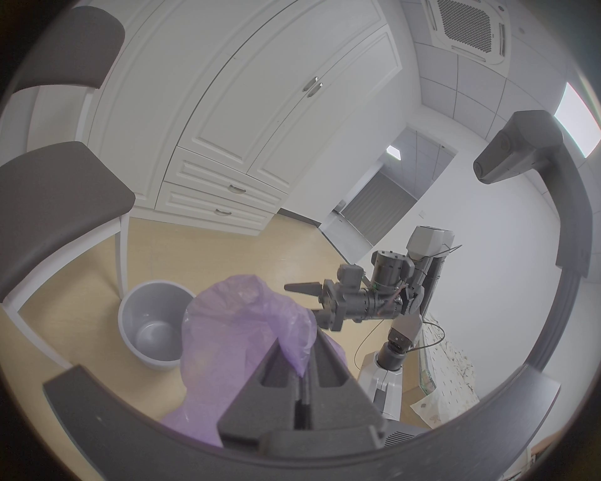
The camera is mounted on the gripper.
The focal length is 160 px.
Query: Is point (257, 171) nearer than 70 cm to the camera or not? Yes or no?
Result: No
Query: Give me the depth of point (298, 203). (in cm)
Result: About 218 cm
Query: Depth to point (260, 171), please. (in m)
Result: About 0.90 m
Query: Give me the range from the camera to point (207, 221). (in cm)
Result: About 95 cm
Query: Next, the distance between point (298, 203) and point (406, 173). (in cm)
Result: About 460 cm
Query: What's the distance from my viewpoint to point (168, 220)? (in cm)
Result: About 78 cm
